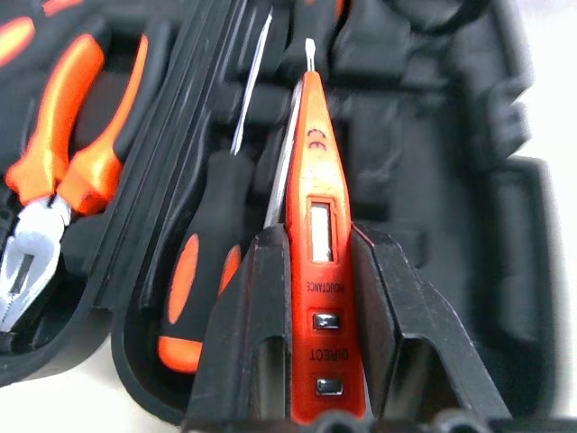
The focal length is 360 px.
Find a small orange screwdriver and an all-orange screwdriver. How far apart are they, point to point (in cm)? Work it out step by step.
Small orange screwdriver: pixel (327, 378), depth ≈ 7.7 cm
All-orange screwdriver: pixel (209, 254), depth ≈ 12.3 cm
Gap across the image ≈ 4.2 cm
Depth gap = 12.3 - 7.7 = 4.6 cm
Distance = √(gap across the image² + depth gap²) = √(4.2² + 4.6²) = 6.2 cm
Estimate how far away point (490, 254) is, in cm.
13.0
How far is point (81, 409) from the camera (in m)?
0.124
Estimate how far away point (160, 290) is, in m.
0.124
